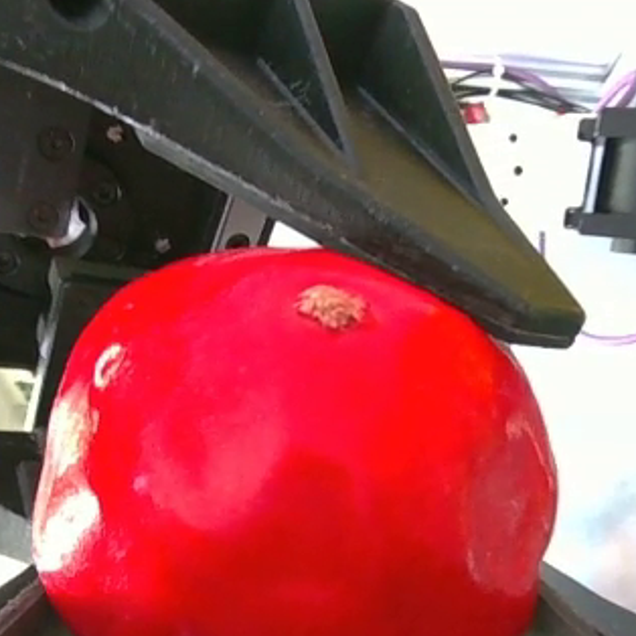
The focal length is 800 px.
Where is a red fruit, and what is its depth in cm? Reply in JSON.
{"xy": [296, 511], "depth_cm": 8.5}
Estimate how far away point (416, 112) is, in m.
0.135
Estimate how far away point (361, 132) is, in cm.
12.7
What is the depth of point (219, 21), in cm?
13.5
